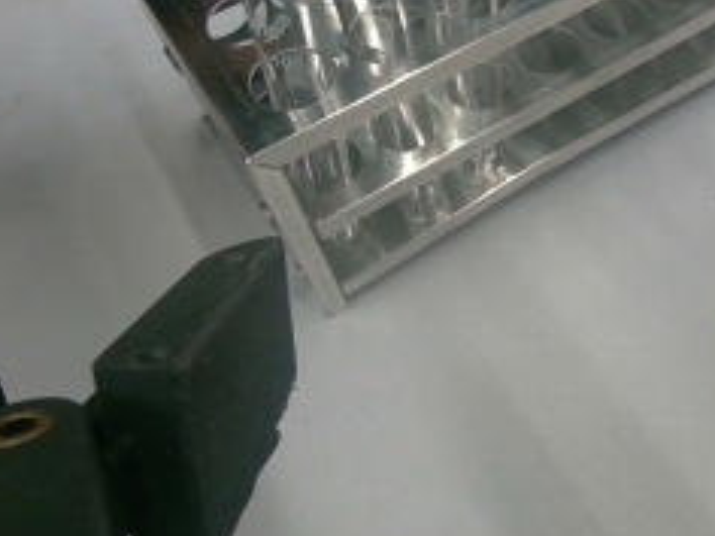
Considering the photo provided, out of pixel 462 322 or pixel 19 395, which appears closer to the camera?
pixel 462 322

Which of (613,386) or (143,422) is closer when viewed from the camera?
(143,422)

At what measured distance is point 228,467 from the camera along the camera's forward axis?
0.265ft

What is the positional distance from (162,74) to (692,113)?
197mm

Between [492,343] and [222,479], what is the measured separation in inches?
4.67

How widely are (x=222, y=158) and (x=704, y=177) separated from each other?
16.3 centimetres

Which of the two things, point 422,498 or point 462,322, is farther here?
point 462,322

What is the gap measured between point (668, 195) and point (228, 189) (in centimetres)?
14.5

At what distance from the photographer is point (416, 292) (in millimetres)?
198

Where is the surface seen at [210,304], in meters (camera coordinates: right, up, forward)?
(-0.017, -0.005, 0.085)

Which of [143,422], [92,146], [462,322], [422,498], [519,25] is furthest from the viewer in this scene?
[92,146]

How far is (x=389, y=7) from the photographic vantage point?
15.3cm

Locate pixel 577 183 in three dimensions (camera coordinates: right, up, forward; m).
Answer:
(0.071, 0.028, 0.206)

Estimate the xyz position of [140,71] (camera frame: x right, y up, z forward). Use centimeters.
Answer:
(-8.1, 7.5, 27.1)

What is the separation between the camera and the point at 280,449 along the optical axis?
18.3cm

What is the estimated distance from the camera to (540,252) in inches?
7.71

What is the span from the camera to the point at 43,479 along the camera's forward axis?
0.213 feet

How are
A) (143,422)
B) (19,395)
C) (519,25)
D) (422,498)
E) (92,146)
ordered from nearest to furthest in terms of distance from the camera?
(143,422), (519,25), (422,498), (19,395), (92,146)

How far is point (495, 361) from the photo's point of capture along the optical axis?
0.182 m

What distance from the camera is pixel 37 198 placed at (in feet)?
0.814

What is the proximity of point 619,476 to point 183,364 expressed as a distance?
5.04 inches

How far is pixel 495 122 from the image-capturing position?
0.173 meters

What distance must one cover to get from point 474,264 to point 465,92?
5.3cm
